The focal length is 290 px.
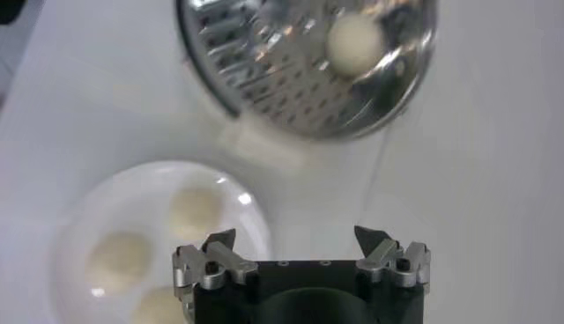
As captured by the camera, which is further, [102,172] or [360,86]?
[102,172]

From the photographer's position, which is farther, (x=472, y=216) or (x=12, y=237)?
(x=472, y=216)

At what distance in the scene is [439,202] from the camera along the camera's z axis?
0.665 metres

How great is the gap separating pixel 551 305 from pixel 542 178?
400 millimetres

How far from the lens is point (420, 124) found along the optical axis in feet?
2.056

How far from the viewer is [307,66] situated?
360 mm

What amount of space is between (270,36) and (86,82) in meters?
0.264

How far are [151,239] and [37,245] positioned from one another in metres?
0.140

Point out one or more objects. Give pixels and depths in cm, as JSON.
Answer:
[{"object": "plate", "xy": [106, 202], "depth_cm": 40.6}]

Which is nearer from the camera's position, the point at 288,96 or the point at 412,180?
the point at 288,96

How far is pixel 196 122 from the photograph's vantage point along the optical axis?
45.5 centimetres

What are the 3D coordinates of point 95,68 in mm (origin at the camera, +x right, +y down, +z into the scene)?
(-262, -138, 399)

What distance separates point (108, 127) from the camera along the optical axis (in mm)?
410

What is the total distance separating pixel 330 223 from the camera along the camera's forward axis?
0.565 m

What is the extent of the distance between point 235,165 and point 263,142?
0.209ft

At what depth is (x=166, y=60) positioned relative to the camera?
432 mm

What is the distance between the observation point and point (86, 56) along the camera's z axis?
0.394m

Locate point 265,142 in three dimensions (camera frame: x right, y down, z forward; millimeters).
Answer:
(-32, -44, 503)
